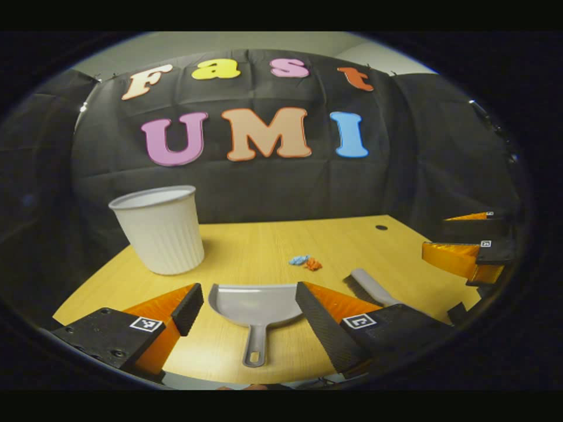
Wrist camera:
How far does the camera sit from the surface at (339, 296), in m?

Approximately 0.109 meters.

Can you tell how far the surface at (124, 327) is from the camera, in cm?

The surface at (124, 327) sits about 4.3 centimeters away.

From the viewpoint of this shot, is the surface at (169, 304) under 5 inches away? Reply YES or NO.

YES

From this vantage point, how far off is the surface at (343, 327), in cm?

Depth: 6.9 centimeters.

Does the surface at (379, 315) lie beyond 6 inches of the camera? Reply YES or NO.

NO

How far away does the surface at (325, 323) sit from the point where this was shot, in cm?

Roughly 8.2 centimeters.

